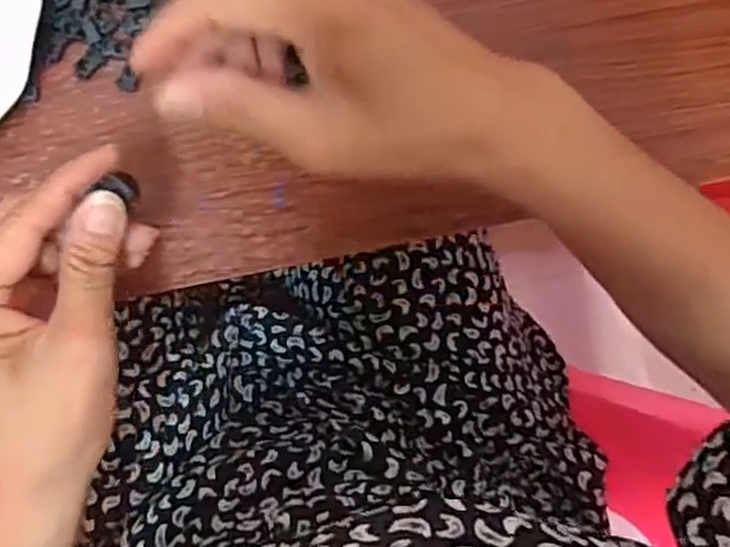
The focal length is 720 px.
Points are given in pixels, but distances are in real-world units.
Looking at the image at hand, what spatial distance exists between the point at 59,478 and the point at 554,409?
35.5 centimetres

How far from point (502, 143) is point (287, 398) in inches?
10.75

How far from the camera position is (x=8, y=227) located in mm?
240

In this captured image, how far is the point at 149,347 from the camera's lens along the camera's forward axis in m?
0.434

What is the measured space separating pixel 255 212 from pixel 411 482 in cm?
15.9

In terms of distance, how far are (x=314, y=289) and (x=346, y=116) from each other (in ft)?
0.951

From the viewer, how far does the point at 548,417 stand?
51.0 centimetres

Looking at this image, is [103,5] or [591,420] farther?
[591,420]

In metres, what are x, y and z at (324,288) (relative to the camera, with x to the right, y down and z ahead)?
(-0.031, 0.009, 0.513)

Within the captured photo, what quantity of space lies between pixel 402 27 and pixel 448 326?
0.272 m

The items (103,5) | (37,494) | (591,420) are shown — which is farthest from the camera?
(591,420)

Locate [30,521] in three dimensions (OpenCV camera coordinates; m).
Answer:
(-0.120, 0.089, 0.253)

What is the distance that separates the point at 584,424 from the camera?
0.554 metres

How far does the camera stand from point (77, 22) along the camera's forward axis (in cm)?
32.3

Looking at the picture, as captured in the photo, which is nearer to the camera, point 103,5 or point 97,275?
point 97,275

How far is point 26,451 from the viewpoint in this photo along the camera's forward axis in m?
0.243

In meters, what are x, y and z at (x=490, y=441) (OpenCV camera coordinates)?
(0.073, 0.101, 0.475)

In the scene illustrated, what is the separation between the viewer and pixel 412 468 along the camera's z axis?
1.310ft

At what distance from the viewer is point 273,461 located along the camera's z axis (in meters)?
0.404

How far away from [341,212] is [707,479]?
18.0 cm

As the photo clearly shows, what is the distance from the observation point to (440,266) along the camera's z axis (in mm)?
483

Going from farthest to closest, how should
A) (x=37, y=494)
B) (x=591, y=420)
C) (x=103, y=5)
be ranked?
(x=591, y=420), (x=103, y=5), (x=37, y=494)
